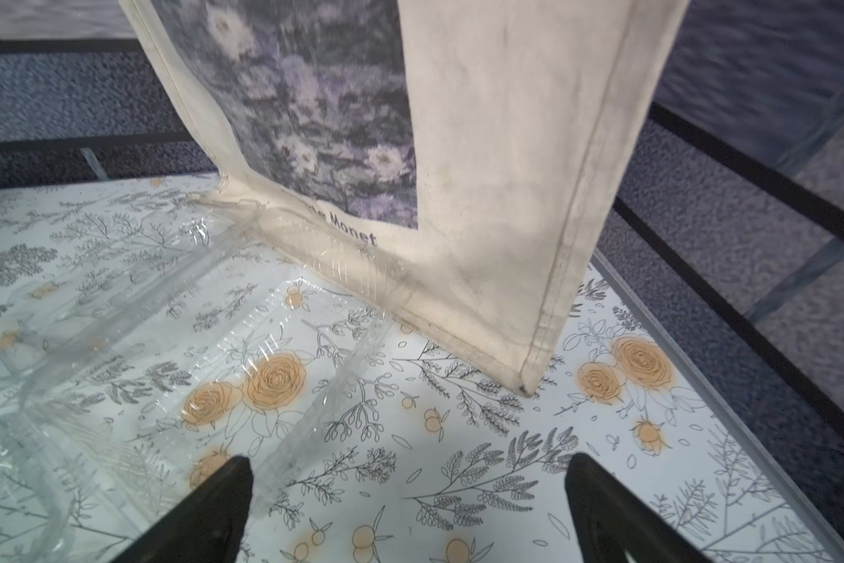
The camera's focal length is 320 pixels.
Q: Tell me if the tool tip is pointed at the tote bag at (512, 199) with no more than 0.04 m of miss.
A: No.
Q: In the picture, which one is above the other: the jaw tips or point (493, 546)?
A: The jaw tips.
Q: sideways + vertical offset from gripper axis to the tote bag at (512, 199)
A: 0.054 m to the right; 0.052 m up.
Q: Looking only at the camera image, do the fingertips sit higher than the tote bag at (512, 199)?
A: No.
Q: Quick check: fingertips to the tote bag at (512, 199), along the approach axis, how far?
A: 0.105 m.
